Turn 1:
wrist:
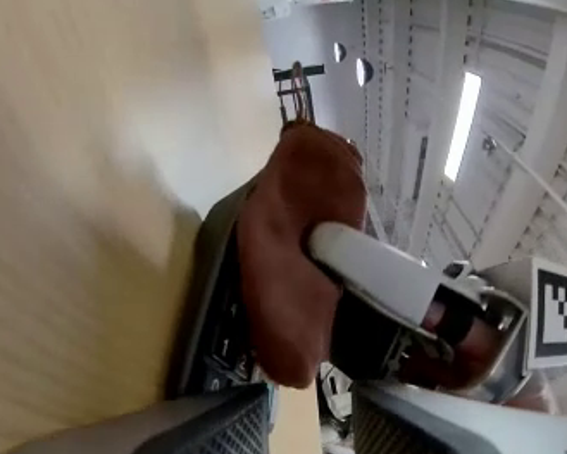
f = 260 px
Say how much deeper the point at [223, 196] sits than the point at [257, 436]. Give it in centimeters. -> 9.7 cm.
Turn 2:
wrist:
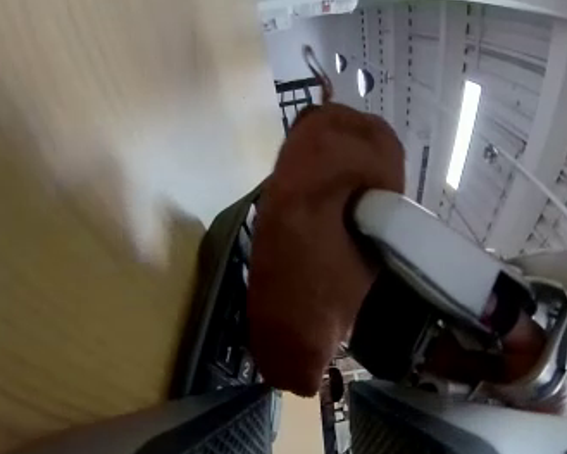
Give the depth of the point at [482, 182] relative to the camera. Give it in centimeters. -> 263.9 cm.
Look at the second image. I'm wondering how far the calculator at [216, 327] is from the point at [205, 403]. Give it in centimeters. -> 3.4 cm.
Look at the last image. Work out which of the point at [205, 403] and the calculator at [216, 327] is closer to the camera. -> The point at [205, 403].
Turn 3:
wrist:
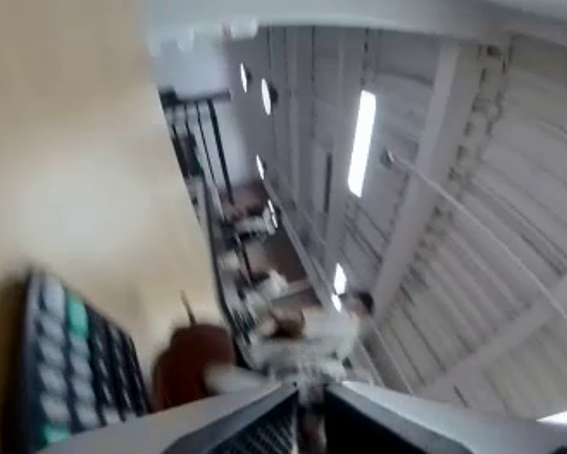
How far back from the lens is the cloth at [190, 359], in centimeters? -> 21.3 cm.
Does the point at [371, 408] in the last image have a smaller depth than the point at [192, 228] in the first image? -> Yes.
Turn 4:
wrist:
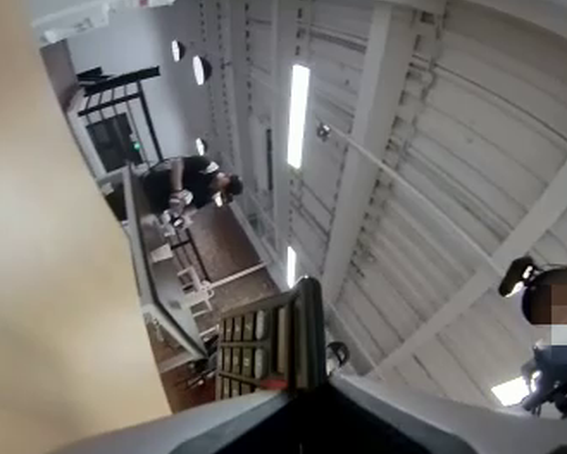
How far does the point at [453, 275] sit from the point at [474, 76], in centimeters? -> 167.3 cm.
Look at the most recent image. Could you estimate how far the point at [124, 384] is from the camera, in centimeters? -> 39.7 cm.
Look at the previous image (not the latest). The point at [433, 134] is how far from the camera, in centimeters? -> 199.9 cm.
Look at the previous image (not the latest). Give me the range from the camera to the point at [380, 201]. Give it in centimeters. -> 343.2 cm.
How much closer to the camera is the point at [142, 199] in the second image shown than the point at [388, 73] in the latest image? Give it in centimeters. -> 178.1 cm.
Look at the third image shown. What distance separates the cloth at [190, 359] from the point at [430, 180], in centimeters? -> 244.4 cm.
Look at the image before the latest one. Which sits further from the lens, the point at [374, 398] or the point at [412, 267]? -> The point at [412, 267].
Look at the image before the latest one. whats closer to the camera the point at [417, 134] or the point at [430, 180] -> The point at [430, 180].
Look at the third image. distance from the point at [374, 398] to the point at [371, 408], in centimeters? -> 0.7 cm.
